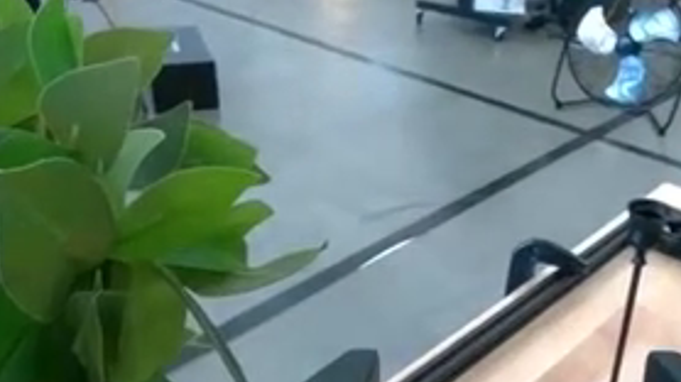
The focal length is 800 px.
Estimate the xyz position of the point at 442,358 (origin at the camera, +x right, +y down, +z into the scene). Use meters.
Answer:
(0.087, 0.142, 0.660)

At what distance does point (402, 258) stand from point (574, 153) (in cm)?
90.9

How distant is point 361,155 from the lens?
2930mm

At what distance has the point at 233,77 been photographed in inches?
145.84

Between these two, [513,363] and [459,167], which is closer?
[513,363]

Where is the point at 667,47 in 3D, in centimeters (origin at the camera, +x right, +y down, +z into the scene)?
(145.5, -64.0, 342.9)

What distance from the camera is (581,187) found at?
2628mm

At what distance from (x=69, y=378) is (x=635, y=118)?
3163mm

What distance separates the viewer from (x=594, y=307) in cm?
71.8

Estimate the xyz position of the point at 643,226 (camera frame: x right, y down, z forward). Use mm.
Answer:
(224, 26, 564)

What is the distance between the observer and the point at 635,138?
292.1cm

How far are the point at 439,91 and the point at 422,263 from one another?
129.3 centimetres

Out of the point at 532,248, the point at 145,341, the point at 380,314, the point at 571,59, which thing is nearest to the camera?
the point at 145,341

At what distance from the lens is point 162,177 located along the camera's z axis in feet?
0.625

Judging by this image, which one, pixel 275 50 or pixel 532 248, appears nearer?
pixel 532 248

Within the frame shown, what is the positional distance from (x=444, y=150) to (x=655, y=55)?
122.2 centimetres

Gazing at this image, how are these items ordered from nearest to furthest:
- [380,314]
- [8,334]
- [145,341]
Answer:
[8,334] < [145,341] < [380,314]

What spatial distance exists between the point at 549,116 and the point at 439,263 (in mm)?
1103

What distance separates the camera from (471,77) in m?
3.497

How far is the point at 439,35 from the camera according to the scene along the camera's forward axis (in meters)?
3.954

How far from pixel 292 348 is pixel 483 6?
232.8cm

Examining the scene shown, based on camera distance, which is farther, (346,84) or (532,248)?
(346,84)

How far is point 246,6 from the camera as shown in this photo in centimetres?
434.5
